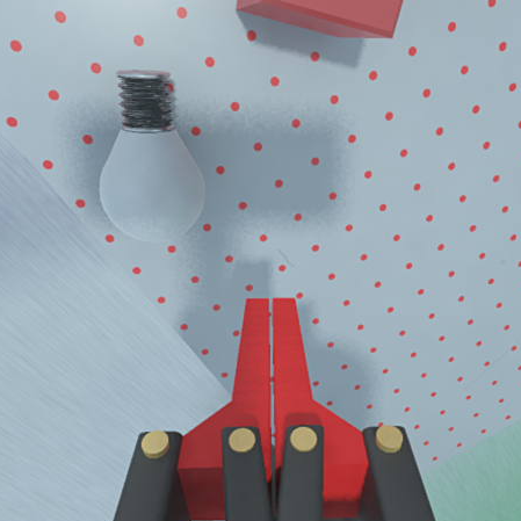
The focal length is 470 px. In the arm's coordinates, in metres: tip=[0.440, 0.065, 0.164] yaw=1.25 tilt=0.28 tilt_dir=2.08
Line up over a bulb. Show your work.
Bulb: at (150, 165)
Going straight down, the gripper lands at: (231, 220)
Error right in the picture ≈ -0.027 m
Error up in the picture ≈ 0.031 m
Picture right, in the arm's axes = (cos(yaw), sin(yaw)) = (cos(1.25), sin(1.25)) = (0.315, 0.949)
Picture up, in the arm's axes = (-sin(yaw), cos(yaw)) = (-0.949, 0.315)
Move = error right × picture right + error up × picture up = -0.027 × (0.315, 0.949) + 0.031 × (-0.949, 0.315) = (-0.038, -0.016) m
New position = tip + move = (0.440, 0.065) + (-0.038, -0.016) = (0.402, 0.049) m
Length of the move = √((-0.038)² + (-0.016)²) = 0.041 m
Lined up already (within 0.02 m)? 0.041 ≥ 0.02, so no
